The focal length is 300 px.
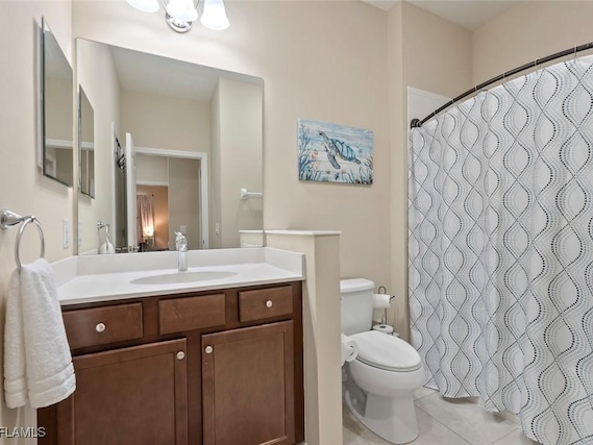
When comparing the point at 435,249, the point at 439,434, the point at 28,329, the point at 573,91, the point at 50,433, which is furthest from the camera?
the point at 435,249

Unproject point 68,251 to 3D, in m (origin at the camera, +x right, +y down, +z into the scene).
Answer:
(-1.00, 0.13, 1.36)

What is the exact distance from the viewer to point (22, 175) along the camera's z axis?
90 centimetres

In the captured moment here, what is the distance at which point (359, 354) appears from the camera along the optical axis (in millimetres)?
1621

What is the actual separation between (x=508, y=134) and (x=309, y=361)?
5.03ft

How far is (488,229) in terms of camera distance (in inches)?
64.7

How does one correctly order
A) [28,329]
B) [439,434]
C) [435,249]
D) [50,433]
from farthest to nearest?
[435,249] > [439,434] > [50,433] > [28,329]

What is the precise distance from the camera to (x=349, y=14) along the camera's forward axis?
2.13m

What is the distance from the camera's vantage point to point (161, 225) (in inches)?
66.2

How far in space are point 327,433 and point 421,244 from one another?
4.24ft

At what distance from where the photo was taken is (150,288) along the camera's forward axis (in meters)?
1.16

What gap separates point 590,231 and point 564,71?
73 cm

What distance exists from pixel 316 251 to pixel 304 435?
856mm

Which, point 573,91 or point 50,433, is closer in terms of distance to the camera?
point 50,433

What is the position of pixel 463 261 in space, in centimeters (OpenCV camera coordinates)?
(103, 24, 180)

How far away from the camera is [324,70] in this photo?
2.05m

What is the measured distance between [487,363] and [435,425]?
18.0 inches

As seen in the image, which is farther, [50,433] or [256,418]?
[256,418]

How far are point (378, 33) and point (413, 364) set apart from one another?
2.27 m

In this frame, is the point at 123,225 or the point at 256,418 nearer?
the point at 256,418

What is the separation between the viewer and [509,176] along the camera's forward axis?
153cm

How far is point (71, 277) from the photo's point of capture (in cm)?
135

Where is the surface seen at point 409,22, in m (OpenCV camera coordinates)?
(0.83, -1.47, 2.18)
